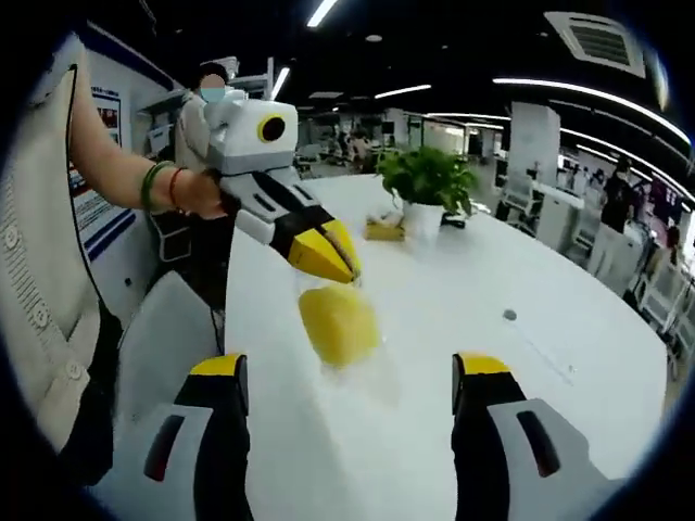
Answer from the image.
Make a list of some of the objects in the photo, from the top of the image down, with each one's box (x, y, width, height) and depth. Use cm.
1. small black round object: [262, 117, 24, 25]; 16.0 cm
2. green potted plant: [377, 147, 101, 90]; 65.5 cm
3. white chair: [501, 174, 34, 62]; 255.2 cm
4. black object: [495, 202, 15, 19]; 291.3 cm
5. black object: [441, 212, 25, 17]; 89.4 cm

